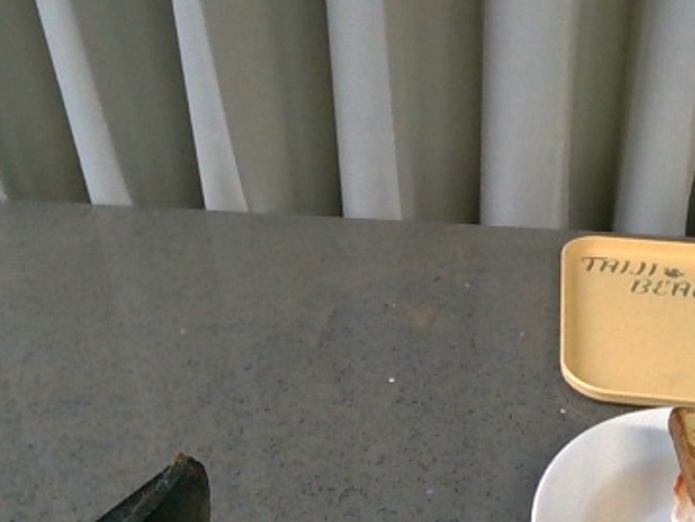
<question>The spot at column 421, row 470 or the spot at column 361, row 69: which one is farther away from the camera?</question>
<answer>spot at column 361, row 69</answer>
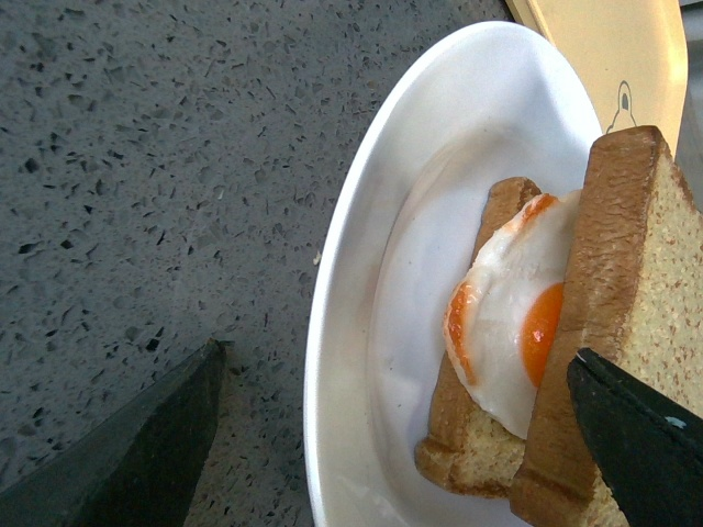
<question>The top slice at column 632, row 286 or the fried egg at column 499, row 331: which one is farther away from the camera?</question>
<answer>fried egg</answer>
